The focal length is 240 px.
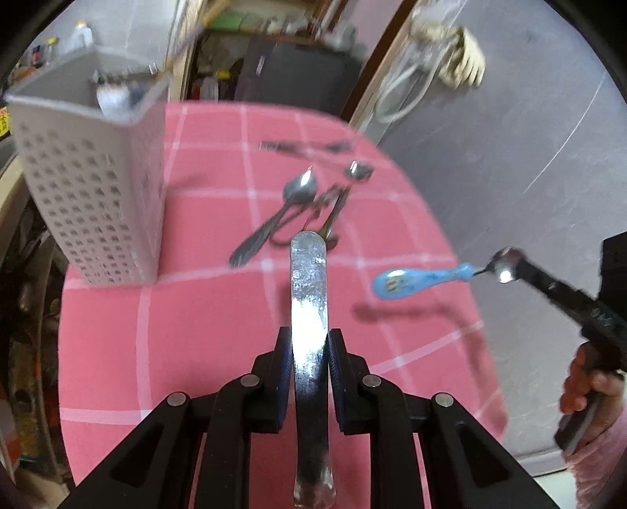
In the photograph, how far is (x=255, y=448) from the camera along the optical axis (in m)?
0.123

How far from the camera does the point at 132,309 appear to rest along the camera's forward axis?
0.142 metres

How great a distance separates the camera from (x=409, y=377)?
7.43 inches

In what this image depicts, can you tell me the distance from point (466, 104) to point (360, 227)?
714 mm

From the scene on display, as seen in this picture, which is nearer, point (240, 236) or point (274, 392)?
point (274, 392)

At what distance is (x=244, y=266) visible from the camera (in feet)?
0.642

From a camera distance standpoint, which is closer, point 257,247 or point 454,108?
point 257,247

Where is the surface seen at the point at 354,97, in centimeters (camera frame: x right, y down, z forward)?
(18.6, -72.8, 79.1)

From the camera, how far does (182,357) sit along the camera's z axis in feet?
0.451

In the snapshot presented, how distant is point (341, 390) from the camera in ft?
0.244

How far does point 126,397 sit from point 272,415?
4.70 inches

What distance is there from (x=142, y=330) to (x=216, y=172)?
7.84 inches

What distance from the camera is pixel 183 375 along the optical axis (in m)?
0.131

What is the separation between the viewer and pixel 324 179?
315 millimetres

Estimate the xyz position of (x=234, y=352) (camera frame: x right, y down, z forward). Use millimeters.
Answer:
(-51, 54, 152)

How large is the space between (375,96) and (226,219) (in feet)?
2.851

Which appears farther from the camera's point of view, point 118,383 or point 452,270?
point 452,270

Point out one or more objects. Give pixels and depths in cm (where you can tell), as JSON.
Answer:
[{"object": "white perforated utensil holder", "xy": [94, 184]}, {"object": "flat steel knife", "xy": [309, 298], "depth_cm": 11.8}]
